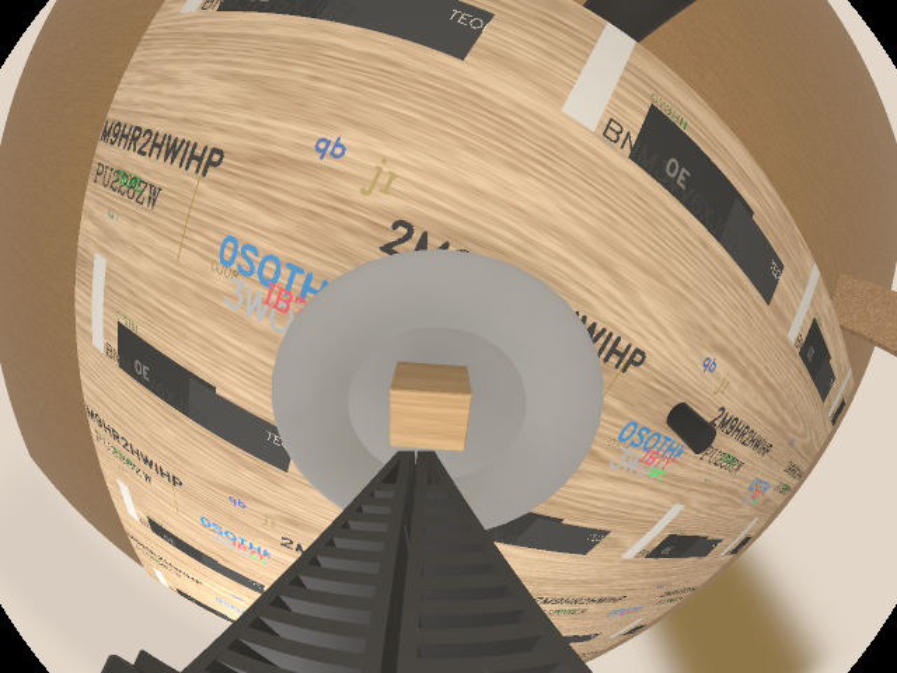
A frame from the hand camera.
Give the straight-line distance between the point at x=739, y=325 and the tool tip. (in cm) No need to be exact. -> ~21 cm
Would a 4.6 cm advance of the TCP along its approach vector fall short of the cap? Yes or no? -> no
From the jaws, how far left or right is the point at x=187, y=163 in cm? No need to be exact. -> left 12 cm
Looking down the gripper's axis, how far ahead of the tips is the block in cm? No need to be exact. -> ~2 cm
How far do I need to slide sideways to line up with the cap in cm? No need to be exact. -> right 15 cm
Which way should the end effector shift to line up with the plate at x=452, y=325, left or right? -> right
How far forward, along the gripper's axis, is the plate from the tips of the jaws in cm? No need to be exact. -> ~5 cm
